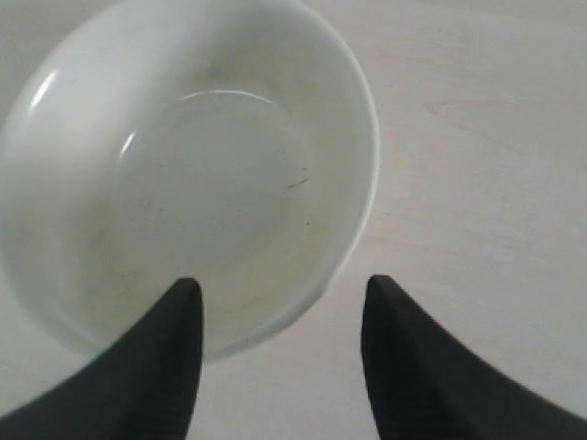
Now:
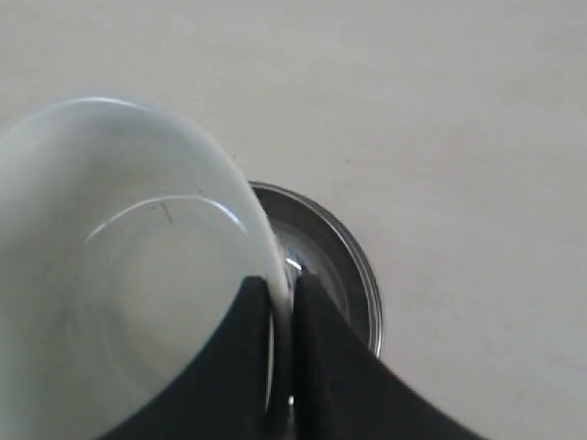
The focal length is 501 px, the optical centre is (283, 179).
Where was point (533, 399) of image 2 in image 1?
out of view
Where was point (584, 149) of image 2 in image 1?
out of view
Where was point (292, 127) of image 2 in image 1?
out of view
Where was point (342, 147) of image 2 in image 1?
out of view
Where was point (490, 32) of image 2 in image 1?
out of view
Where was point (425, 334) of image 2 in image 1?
out of view
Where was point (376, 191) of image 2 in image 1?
out of view
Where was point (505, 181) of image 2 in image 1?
out of view
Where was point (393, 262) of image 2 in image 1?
out of view
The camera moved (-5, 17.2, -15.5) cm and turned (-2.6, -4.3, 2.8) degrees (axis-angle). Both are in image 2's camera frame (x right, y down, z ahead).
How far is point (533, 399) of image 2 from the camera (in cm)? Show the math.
Match in image 1: out of view, so can't triangulate
Depth ≈ 26.3 cm
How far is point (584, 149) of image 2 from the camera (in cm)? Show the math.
Match in image 1: out of view, so can't triangulate
Depth ≈ 28.4 cm
